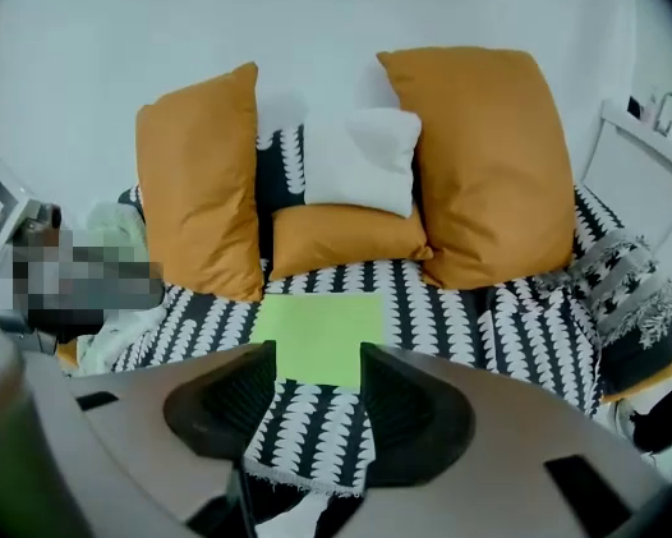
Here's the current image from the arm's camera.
Along the camera's viewing axis, the spot at pixel [216, 398] is 5.3 cm out.
Along the camera's viewing axis, the spot at pixel [428, 340] is 32.3 cm out.
Along the camera's viewing axis, the spot at pixel [441, 145] is 28.2 cm out.
Along the camera's viewing axis, the spot at pixel [468, 174] is 28.1 cm out.
